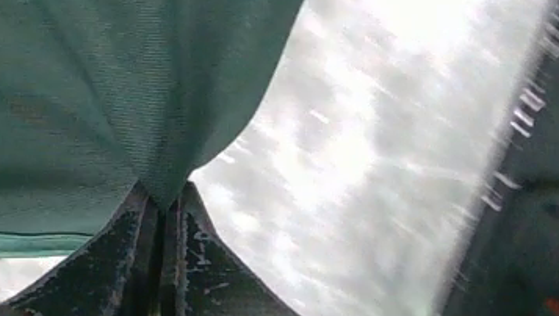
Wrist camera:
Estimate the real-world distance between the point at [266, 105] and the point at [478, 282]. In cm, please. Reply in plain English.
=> Roughly 13.9 centimetres.
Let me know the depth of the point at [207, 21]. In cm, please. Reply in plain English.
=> The point at [207, 21] sits about 25.9 centimetres away.
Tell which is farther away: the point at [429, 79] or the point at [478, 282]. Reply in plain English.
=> The point at [478, 282] is further away.
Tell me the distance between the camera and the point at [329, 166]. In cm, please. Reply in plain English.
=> About 30.4 centimetres from the camera.
